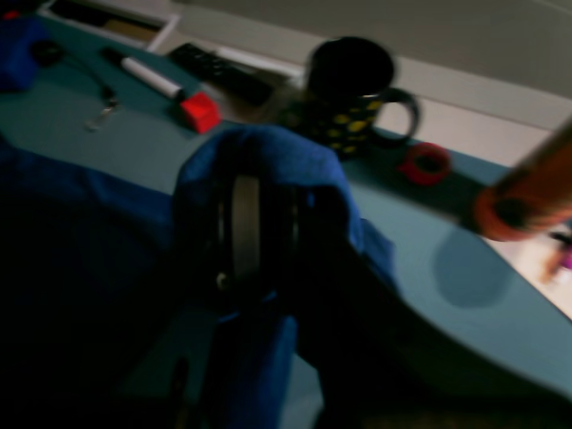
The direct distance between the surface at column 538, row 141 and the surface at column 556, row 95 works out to 88mm.
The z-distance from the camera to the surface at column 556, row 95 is 443mm.
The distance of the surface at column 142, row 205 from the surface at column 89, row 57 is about 247mm.
